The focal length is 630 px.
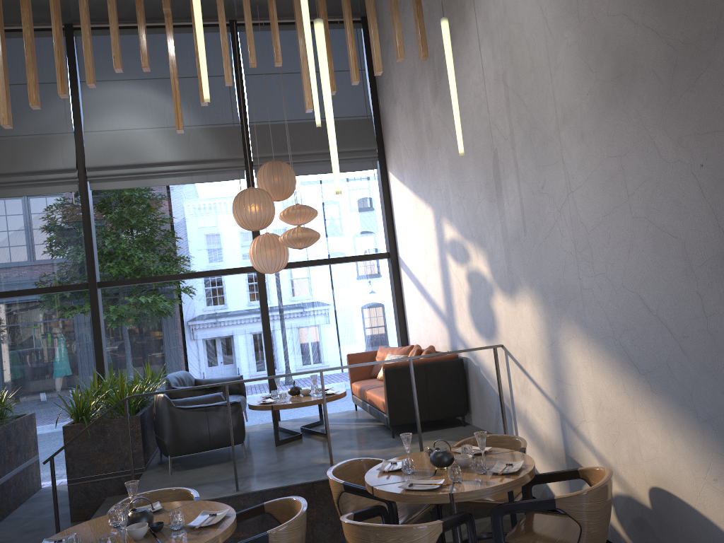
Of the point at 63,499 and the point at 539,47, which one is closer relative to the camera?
the point at 539,47

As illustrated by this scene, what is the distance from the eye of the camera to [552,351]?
4578mm

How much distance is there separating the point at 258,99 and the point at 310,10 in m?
1.38

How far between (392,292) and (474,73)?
387cm

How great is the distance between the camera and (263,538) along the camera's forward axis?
334 centimetres

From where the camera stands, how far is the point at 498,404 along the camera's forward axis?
568 cm

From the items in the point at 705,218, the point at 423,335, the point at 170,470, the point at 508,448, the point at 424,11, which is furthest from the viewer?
the point at 423,335

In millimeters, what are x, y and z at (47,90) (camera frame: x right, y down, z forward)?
(-3963, -2278, 7907)

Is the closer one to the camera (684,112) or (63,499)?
(684,112)

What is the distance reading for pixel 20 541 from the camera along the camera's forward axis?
548 cm

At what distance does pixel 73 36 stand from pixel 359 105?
12.4ft

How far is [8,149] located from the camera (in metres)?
7.74

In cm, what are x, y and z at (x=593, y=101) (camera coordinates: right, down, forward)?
(139, -102, 376)

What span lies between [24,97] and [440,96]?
5.27 m

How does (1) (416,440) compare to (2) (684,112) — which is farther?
(1) (416,440)

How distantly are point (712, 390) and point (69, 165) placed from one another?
24.3 feet

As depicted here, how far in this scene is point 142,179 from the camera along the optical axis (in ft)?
26.4

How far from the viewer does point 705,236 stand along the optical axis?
2.99 meters

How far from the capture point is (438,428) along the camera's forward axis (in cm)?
640

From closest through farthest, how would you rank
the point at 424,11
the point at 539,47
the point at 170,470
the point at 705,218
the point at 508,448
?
1. the point at 705,218
2. the point at 539,47
3. the point at 508,448
4. the point at 170,470
5. the point at 424,11

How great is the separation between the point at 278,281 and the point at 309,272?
0.44 m

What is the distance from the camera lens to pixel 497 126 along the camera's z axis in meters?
5.09

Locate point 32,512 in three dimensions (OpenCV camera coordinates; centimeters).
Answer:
(-338, 247, 643)
